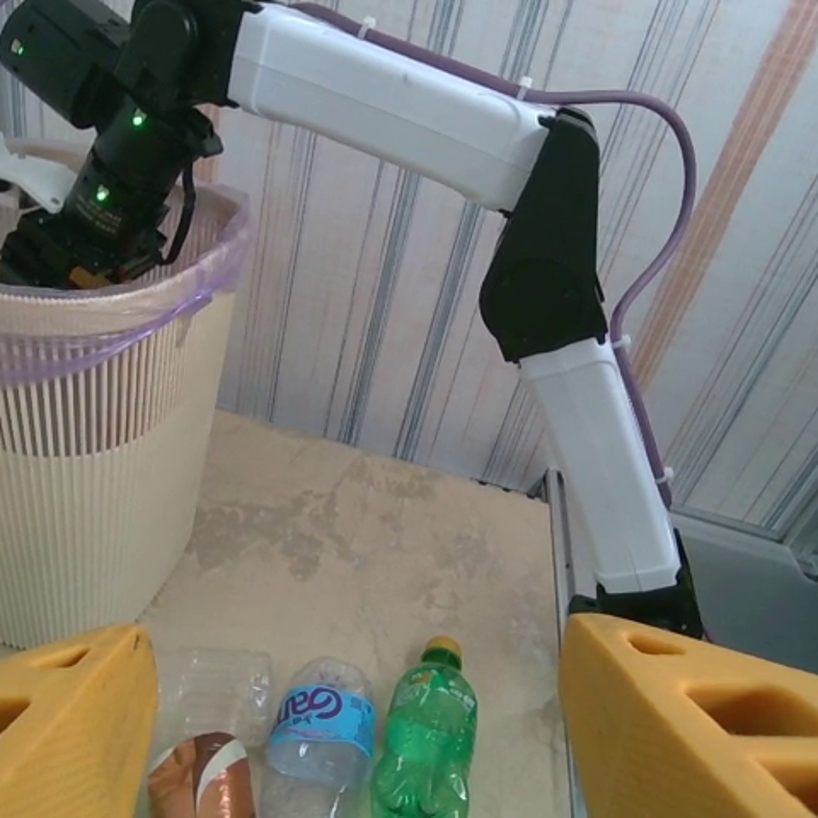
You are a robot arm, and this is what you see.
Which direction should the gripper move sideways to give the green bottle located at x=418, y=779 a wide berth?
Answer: Left.
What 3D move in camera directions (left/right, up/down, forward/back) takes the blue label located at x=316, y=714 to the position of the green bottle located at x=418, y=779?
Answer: Right 2.5 in, then down 1.2 in, then back 0.9 in.
